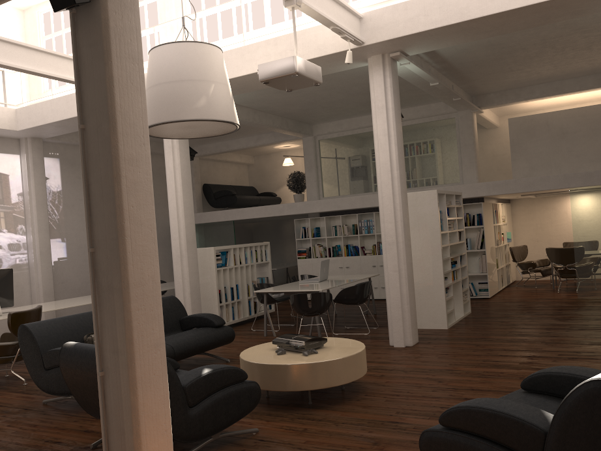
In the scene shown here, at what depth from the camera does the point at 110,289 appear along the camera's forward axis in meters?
4.34

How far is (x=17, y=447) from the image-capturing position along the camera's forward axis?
20.2 feet

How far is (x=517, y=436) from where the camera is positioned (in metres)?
3.69

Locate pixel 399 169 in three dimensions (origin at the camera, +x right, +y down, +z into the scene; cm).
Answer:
(170, -96, 992)

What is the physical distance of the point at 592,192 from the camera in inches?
539

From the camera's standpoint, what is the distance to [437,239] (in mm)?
11237

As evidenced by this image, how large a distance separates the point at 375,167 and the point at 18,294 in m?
10.2

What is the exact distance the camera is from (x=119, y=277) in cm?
429

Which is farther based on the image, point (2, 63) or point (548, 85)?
point (548, 85)

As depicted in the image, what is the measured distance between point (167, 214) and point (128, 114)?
596 inches

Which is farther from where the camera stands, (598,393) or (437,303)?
(437,303)

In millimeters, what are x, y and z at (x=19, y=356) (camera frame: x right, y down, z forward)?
(-4528, 2119, 9224)

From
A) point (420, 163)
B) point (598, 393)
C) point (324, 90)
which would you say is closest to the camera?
point (598, 393)

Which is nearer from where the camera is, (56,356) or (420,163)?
(56,356)

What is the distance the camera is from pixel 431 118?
1610cm

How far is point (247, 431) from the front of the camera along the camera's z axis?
19.5 feet

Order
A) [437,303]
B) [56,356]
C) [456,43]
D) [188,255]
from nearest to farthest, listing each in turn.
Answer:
[56,356] < [456,43] < [437,303] < [188,255]

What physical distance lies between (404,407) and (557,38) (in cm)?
793

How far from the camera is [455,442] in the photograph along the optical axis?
13.1ft

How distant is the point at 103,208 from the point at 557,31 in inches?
367

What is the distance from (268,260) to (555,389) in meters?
10.6

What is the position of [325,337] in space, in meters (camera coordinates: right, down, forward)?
(0.35, 1.58, 8.13)

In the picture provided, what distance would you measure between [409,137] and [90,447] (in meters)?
12.7
